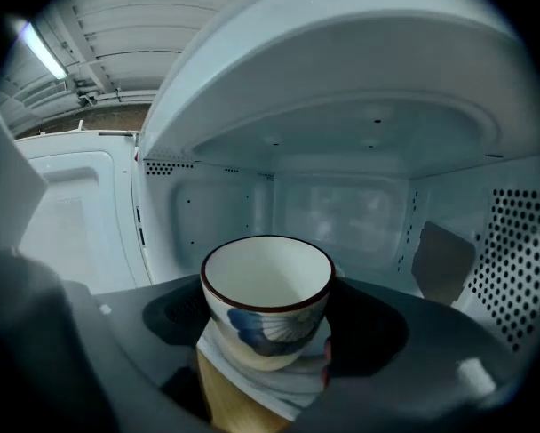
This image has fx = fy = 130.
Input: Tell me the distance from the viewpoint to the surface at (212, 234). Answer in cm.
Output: Roughly 20 centimeters
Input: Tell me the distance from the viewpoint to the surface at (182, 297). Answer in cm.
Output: Roughly 7 centimeters
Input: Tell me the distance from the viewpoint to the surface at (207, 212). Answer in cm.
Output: Roughly 19 centimeters
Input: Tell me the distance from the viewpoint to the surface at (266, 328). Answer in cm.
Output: Roughly 7 centimeters
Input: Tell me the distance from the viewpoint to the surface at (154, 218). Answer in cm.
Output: Roughly 12 centimeters
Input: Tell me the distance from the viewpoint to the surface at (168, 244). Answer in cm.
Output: Roughly 14 centimeters
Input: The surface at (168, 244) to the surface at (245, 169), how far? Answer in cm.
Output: Roughly 18 centimeters
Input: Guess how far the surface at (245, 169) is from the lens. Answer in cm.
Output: Roughly 25 centimeters
